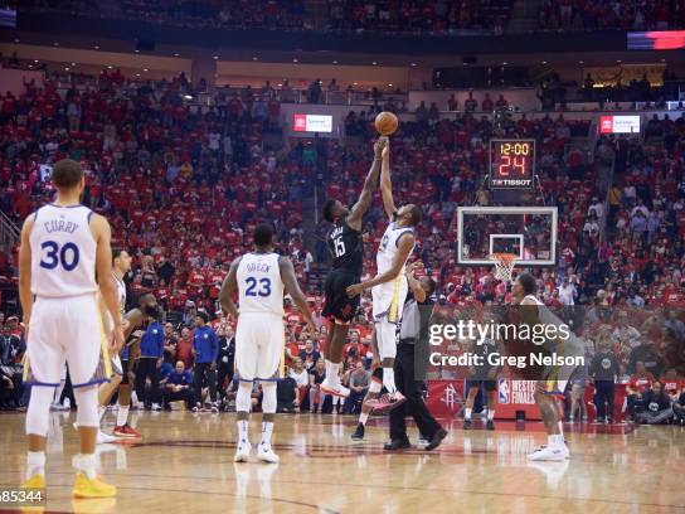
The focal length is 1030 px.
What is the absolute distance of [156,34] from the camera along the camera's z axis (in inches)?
1475

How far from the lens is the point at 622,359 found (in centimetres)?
1942

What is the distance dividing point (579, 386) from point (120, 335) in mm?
12902

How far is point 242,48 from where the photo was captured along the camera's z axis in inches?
1547

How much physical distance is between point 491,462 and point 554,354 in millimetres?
1466

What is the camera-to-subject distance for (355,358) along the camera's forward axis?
798 inches

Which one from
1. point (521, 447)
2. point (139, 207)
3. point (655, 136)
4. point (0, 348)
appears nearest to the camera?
point (521, 447)

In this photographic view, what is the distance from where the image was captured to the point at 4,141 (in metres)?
30.1

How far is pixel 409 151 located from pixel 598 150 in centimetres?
628

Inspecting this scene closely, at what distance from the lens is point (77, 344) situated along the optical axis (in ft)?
23.4

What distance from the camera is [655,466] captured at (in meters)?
11.0

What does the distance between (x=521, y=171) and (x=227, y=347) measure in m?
8.23

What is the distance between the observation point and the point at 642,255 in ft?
93.8

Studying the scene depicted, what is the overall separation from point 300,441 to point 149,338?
551 cm

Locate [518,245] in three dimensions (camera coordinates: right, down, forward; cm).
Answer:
(393, -27, 2296)

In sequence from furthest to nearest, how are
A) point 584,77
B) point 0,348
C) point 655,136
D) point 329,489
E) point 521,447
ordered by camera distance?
point 584,77 → point 655,136 → point 0,348 → point 521,447 → point 329,489

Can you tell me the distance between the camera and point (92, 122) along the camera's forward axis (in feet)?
108

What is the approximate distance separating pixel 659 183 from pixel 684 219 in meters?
2.76

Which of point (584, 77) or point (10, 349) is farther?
point (584, 77)

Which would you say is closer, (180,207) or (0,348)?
(0,348)

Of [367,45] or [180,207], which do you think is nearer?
[180,207]

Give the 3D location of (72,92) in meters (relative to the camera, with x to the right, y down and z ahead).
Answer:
(-8.86, -5.39, 33.74)

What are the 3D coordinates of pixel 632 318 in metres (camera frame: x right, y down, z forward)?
(5.81, 1.22, 20.56)
